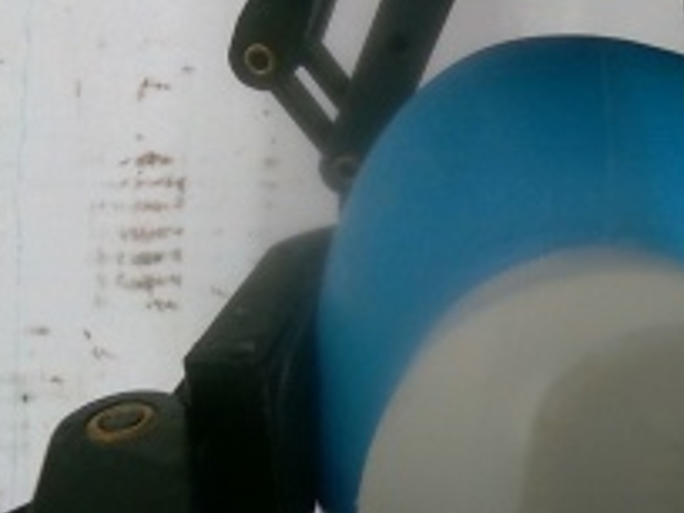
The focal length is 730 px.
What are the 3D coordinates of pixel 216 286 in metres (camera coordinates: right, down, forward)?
(-0.056, 0.014, 0.350)

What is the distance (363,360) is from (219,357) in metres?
0.014

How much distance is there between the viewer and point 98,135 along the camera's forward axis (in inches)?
14.13

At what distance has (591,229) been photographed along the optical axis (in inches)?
2.54

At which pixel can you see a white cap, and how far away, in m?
[625, 474], 0.051 m

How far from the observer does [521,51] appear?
82 mm

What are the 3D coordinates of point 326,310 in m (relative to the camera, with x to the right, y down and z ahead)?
(-0.001, 0.006, 0.083)

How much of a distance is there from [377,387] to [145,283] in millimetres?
298

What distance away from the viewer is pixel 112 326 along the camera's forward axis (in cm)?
36.1

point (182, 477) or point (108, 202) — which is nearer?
point (182, 477)

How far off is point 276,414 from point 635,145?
0.148 feet

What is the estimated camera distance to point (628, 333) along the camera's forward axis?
0.166 feet

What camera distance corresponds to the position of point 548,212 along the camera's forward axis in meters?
0.067

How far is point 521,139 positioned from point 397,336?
24 mm

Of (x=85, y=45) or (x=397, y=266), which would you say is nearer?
(x=397, y=266)

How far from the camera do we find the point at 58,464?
0.227 ft

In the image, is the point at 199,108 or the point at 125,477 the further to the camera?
the point at 199,108

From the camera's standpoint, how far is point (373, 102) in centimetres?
10.8
